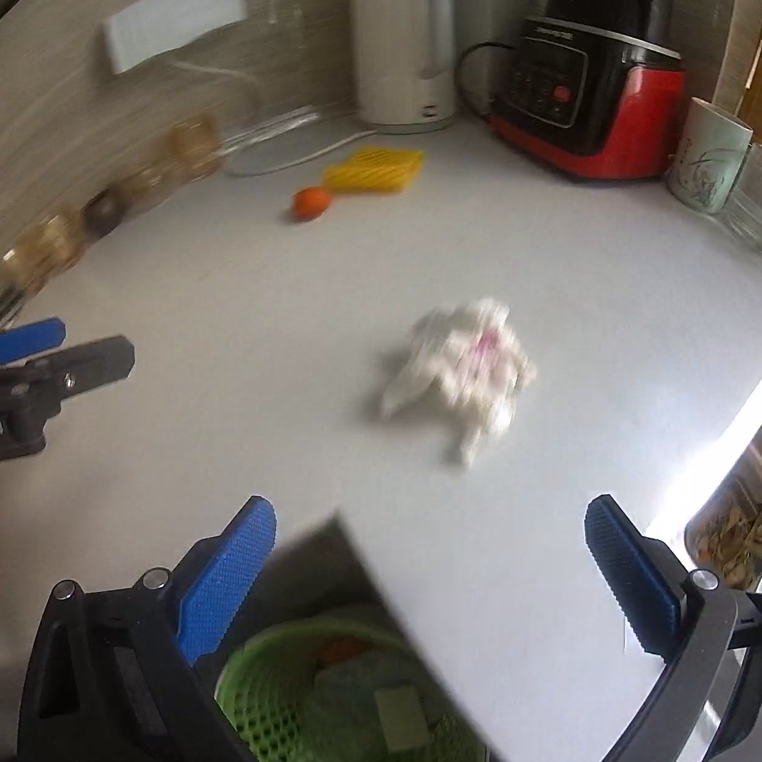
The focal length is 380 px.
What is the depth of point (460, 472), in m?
0.198
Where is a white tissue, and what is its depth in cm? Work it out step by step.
Pixel: (466, 353)
Opposite edges: (411, 342), (515, 404)
Size in pixels = sqrt((515 - 411)^2 + (404 - 342)^2) = 121 px
True size ≈ 6.6 cm
Distance from the camera = focal length * true size / size in pixels = 380 * 6.6 / 121 = 20.7 cm
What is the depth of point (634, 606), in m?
0.072
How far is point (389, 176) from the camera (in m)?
0.324
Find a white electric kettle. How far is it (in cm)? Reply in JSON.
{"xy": [411, 93], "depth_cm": 37.6}
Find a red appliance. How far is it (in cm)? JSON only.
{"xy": [589, 98], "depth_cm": 27.1}
